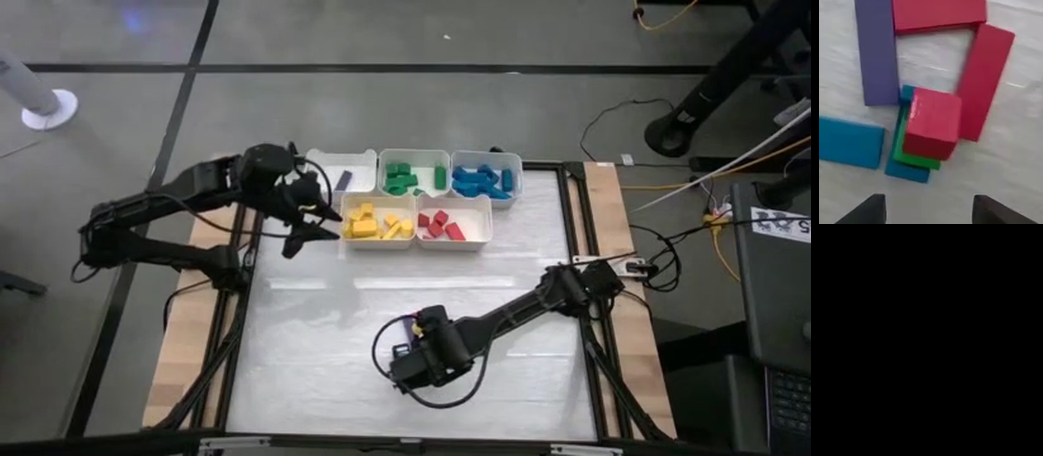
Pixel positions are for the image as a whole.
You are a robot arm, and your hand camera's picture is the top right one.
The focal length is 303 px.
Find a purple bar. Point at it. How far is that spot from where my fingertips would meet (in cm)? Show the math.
Where the fingertips would meet: at (936, 206), depth ≈ 10.9 cm
Purple bar: at (877, 45), depth ≈ 19.9 cm
Forward = object depth - fingertip depth = 19.9 - 10.9 = 9.0 cm
Right of the fingertips ≈ -3.0 cm
Down from the fingertips ≈ -9.0 cm
Distance = √(forward² + right² + down²) = √(9.0² + (-3.0)² + (-9.0)²) = 13.1 cm
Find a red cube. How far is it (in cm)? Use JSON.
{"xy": [933, 123], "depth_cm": 16.7}
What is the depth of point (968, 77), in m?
0.197
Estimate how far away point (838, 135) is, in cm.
21.2
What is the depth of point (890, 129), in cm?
22.4
